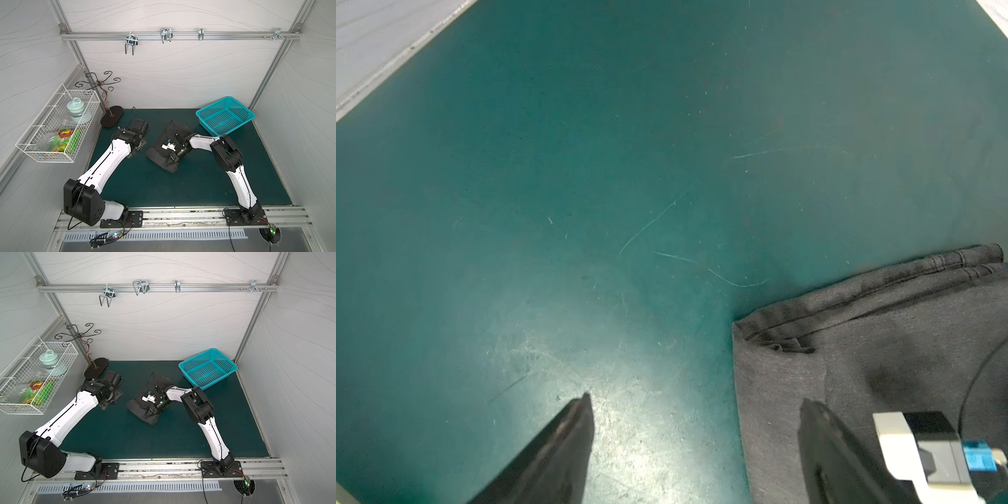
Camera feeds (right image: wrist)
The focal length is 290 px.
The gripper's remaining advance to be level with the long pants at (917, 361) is 15 cm.
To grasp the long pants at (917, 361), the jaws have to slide right.
